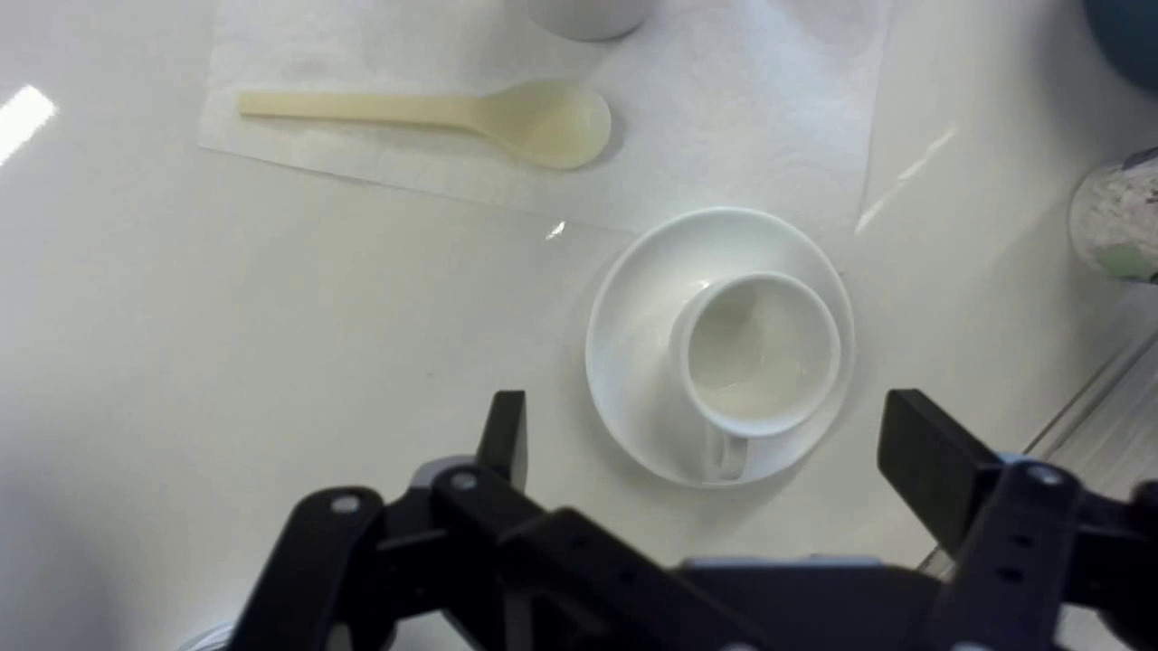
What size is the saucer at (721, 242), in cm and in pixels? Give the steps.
Real span ≈ 12.5 cm
Opposite edges: (597, 410), (843, 286)
Span in the image = √((843 − 597)² + (410 − 286)²) = 275 px
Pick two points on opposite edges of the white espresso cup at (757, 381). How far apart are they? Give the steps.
Real span ≈ 6.2 cm
Opposite edges: (688, 303), (796, 425)
Span in the image = √((796 − 688)² + (425 − 303)²) = 163 px
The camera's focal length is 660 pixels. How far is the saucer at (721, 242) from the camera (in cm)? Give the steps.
Depth = focal length × real span / span in the image = 660 × 12.5 / 275 = 30.0 cm
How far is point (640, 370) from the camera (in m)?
0.29
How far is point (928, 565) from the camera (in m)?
0.33
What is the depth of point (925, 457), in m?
0.14
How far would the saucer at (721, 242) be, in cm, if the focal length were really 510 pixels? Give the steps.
Depth = focal length × real span / span in the image = 510 × 12.5 / 275 = 23.2 cm
